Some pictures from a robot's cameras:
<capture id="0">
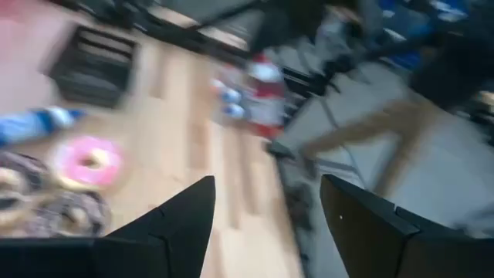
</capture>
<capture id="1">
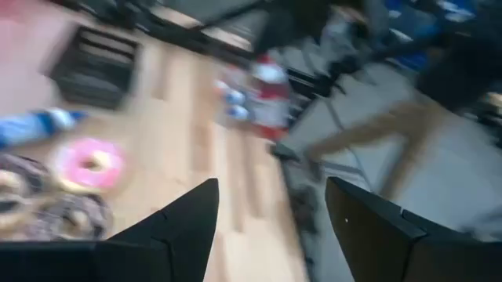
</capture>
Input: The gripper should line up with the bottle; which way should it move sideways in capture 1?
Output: left
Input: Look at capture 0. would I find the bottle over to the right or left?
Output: left
